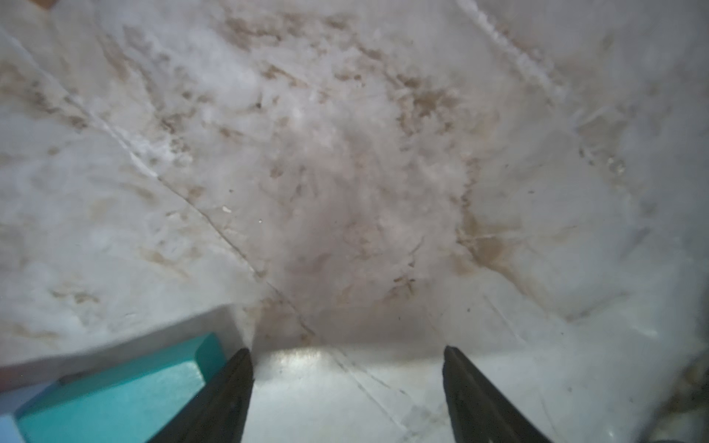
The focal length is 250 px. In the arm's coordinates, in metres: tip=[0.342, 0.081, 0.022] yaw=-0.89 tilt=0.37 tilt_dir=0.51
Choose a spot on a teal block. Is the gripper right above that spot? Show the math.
Teal block: at (114, 407)
Spot straight below the gripper: (349, 349)
Offset right in the image: about -0.080 m
Offset up in the image: about -0.007 m
Image right, in the arm's axes = (cos(yaw), sin(yaw)) = (cos(-0.89), sin(-0.89)) = (0.629, -0.777)
Image up, in the arm's axes = (-sin(yaw), cos(yaw)) = (0.777, 0.629)
Move = offset right * image right + offset up * image up = -0.080 * (0.629, -0.777) + (-0.007) * (0.777, 0.629) = (-0.056, 0.058) m
Target = tip + move = (0.342, 0.081) + (-0.056, 0.058) = (0.286, 0.139) m
Length of the move = sqrt((-0.056)^2 + 0.058^2) = 0.081 m
Lined up (within 0.02 m)? 0.081 >= 0.02, so no
